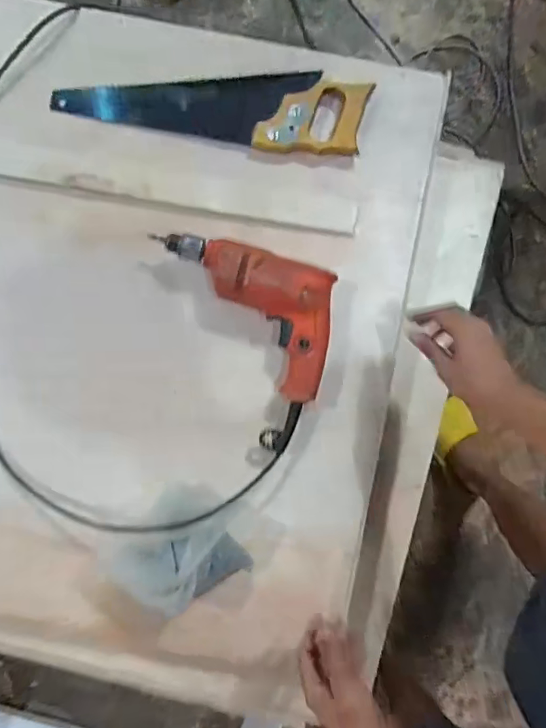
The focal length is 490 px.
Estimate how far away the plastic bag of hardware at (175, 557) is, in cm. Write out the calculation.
Edge pixels: (112, 583), (224, 514)
Physical span ≈ 16.4 cm
Span in the image = sqrt((224 - 112)^2 + (583 - 514)^2) = 132 px
Depth = focal length * physical span / span in the image = 490 * 16.4 / 132 = 60.9 cm
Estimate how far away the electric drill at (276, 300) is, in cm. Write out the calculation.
Edge pixels: (157, 235), (300, 409)
Physical span ≈ 28.2 cm
Span in the image = sqrt((300 - 157)^2 + (409 - 235)^2) = 225 px
Depth = focal length * physical span / span in the image = 490 * 28.2 / 225 = 61.4 cm
